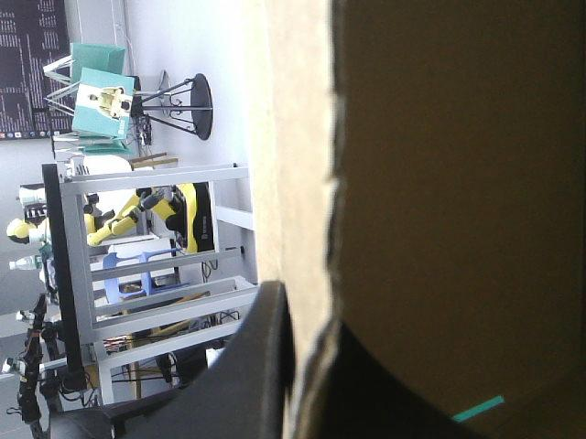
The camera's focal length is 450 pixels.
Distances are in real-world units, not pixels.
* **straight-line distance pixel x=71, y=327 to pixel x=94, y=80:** 1.98 m
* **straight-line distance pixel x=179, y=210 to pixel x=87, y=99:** 0.94 m
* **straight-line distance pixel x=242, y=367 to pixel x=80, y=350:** 1.69 m
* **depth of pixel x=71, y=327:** 1.54 m
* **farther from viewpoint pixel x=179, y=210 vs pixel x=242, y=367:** Pixel x=179, y=210
